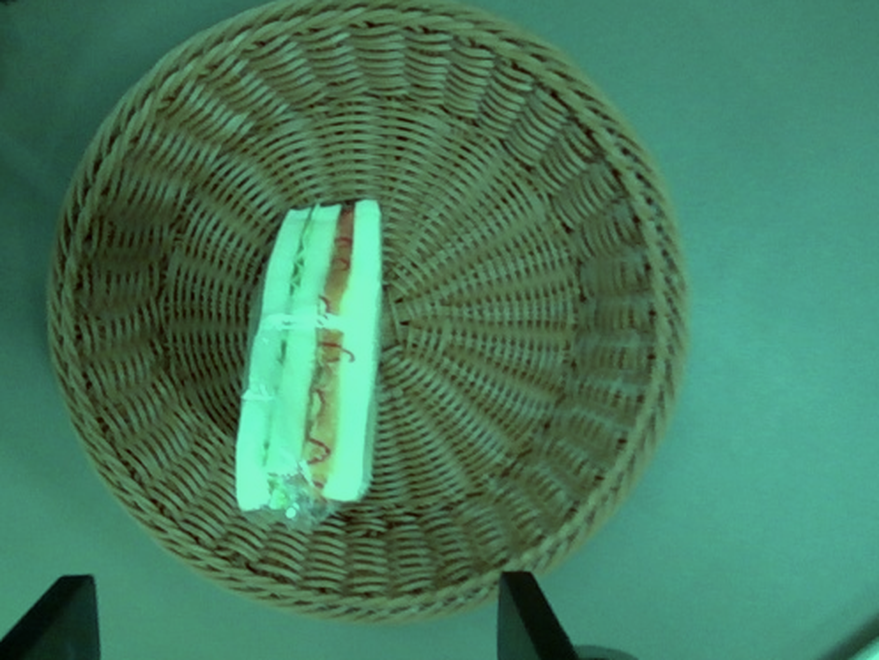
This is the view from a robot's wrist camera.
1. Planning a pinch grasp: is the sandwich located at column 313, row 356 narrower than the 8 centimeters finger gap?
yes
